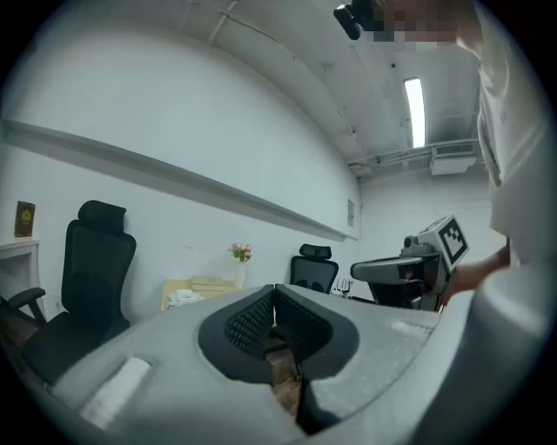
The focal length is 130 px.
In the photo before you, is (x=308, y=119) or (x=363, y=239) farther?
(x=363, y=239)

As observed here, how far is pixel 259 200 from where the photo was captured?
118.7cm

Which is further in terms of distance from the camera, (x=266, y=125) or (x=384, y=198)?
(x=384, y=198)

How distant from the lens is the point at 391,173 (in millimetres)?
2843

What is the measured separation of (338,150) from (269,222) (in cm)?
241.4

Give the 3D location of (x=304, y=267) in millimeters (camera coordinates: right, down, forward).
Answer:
(306, 539, 1466)

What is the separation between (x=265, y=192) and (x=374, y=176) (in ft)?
12.14

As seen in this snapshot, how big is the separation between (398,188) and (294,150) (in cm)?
316.0

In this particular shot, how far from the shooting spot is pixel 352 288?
2886mm

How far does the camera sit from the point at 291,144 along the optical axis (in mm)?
1454

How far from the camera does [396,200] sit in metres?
2.67

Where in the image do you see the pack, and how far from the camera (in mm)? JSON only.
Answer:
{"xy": [184, 297], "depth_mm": 536}

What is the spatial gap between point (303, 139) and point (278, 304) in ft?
6.49

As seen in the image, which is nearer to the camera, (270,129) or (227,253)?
(227,253)

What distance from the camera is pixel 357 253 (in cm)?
313.9

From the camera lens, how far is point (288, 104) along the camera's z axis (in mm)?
1474

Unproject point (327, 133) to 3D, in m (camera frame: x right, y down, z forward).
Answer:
(0.942, -1.669, 2.129)

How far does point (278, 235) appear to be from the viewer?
1.46 meters
